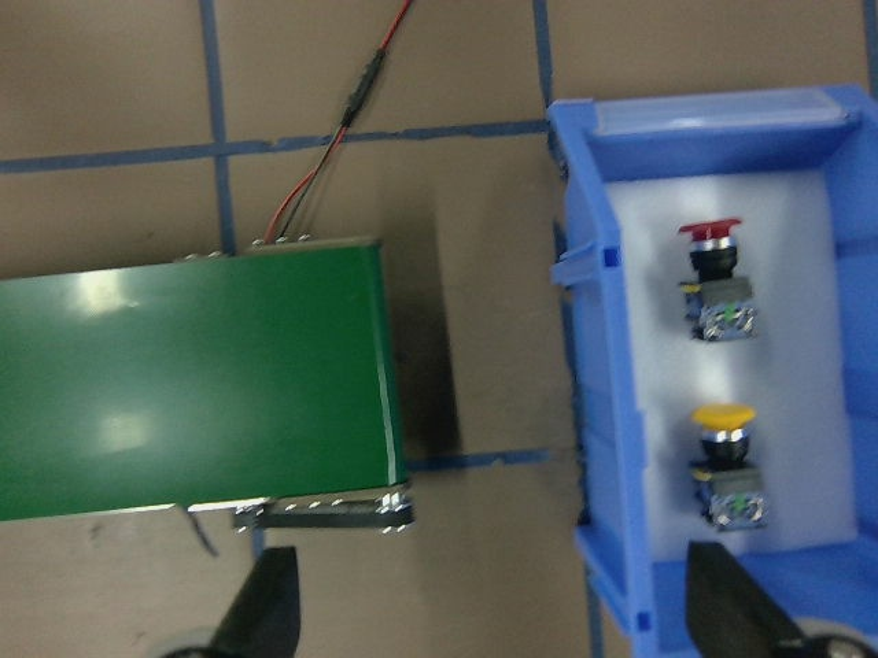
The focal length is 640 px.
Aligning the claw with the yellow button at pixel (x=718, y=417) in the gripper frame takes 16.3 cm to the right and 2.6 cm down.
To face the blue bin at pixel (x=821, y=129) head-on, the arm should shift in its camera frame up.
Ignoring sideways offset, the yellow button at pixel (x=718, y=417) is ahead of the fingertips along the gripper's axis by 24.5 cm.
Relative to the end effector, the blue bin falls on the right.
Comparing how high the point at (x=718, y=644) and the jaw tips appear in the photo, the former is lower.
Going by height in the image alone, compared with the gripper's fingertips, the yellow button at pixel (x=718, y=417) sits higher.
